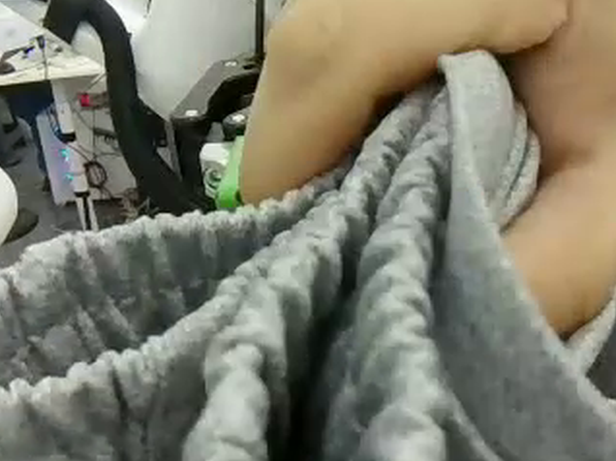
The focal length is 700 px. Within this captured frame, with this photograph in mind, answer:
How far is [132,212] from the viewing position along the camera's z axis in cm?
289.4

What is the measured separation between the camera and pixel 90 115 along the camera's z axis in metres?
2.408

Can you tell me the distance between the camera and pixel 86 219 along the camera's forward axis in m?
2.615

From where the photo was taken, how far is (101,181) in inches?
104.41

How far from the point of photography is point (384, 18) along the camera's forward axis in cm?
11.3

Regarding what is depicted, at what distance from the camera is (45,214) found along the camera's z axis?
3.087 m

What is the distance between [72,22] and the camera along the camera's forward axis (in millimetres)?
472
